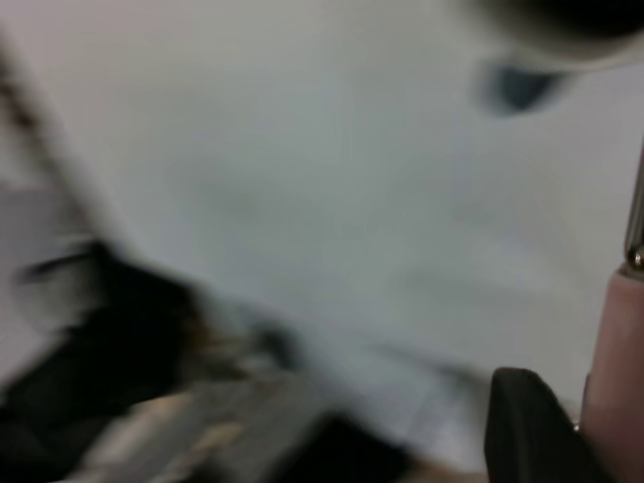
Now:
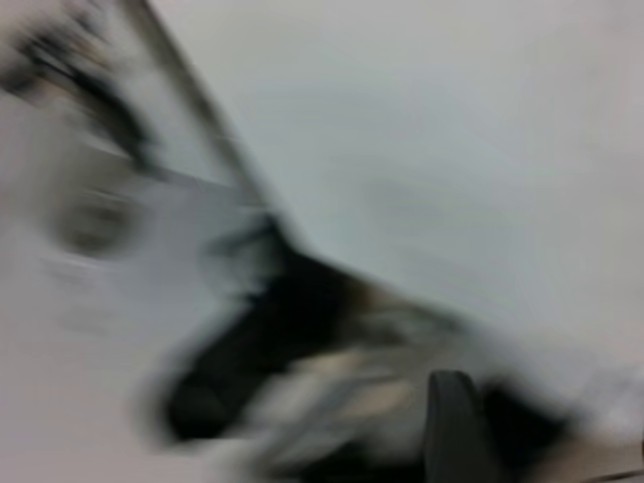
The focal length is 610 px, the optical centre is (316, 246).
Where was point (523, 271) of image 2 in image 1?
[351, 272]
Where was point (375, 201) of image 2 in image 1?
[222, 201]
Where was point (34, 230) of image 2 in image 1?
out of view
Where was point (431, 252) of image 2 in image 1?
[270, 255]
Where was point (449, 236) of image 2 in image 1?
[289, 238]
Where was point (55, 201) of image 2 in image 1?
out of view
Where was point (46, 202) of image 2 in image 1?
out of view
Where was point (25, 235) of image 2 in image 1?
out of view
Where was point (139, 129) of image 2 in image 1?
out of view
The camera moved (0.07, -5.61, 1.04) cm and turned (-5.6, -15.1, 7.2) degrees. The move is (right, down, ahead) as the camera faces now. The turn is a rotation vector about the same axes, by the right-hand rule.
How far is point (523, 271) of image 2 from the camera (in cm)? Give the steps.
In image 1: (351, 272)
Lens distortion: small
Corrected for the turn = (351, 272) rotated by (5.6, 15.1, -7.2) degrees = (518, 197)
Shift in y = 197 - 271 = -74 px
Pixels from centre = 197 - 246 = -49 px
Depth = (focal length * move down - pixels from centre * move ahead) / shift = (610 * (-5.61) - (-49) * 1.04) / (-74) = (-3422.1 - (-50.96)) / (-74) = -3371.14 / (-74) = 45.6 cm
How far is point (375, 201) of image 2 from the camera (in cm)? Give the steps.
In image 1: (222, 201)
Lens distortion: small
Corrected for the turn = (222, 201) rotated by (5.6, 15.1, -7.2) degrees = (375, 143)
Shift in y = 143 - 201 = -58 px
Pixels from centre = 143 - 246 = -103 px
Depth = (focal length * move down - pixels from centre * move ahead) / shift = (610 * (-5.61) - (-103) * 1.04) / (-58) = (-3422.1 - (-107.12)) / (-58) = -3314.98 / (-58) = 57.2 cm
